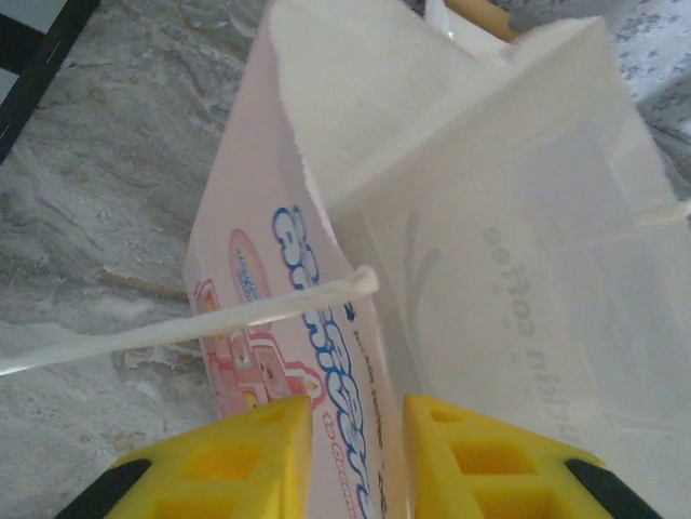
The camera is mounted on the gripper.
Prompt: what depth is the white paper bag near (518, 270) at
Answer in cm. Format: JSON
Response: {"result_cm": 18.5}

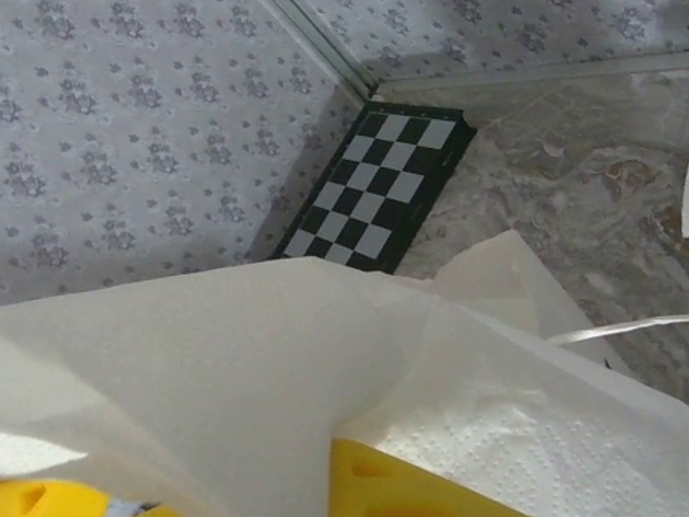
Prompt: what depth is the checkered board near (382, 183) at
Answer in cm. Format: JSON
Response: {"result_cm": 76.4}

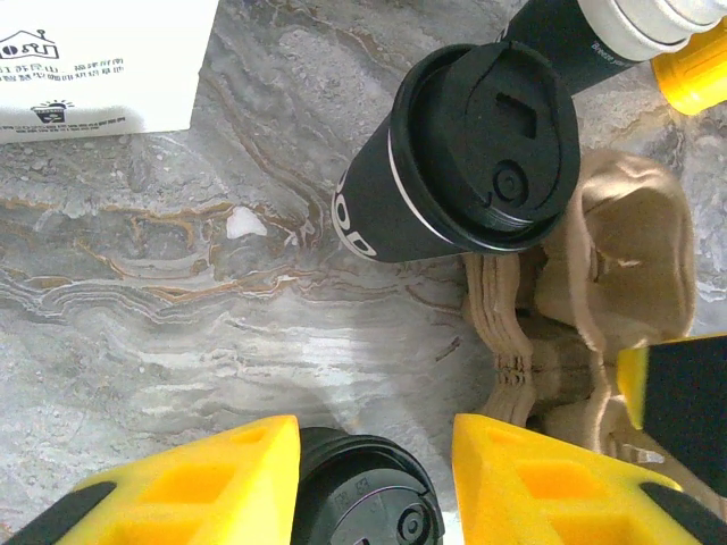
Prompt: what depth is the takeout coffee near (467, 148) at
Answer in cm. Format: JSON
Response: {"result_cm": 15.9}

